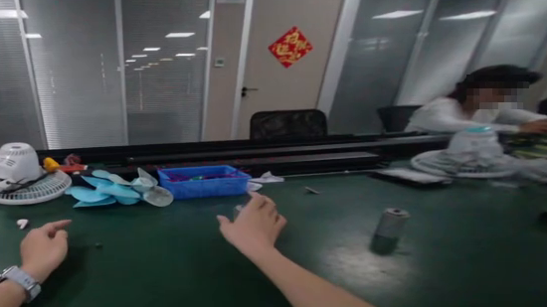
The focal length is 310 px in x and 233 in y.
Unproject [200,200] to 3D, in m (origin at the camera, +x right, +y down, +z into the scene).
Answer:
(-0.150, 0.139, 0.707)

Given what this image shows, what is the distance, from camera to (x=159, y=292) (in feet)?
1.143

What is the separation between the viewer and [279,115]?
1.793 meters

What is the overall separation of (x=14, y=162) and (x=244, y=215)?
1.612ft

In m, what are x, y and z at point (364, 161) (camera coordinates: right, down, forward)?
(0.244, 0.040, 1.128)

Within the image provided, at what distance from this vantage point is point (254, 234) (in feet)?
1.511

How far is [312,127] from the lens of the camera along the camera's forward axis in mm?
1949

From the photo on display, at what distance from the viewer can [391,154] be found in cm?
134.4

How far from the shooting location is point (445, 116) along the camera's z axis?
2.236 meters

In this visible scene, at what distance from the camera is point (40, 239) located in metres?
0.334

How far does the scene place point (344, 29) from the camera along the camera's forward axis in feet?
12.428

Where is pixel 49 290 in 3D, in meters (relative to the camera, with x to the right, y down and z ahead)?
(-0.255, 0.224, 0.294)

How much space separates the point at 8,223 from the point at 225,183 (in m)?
0.491

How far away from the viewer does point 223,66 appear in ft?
11.042
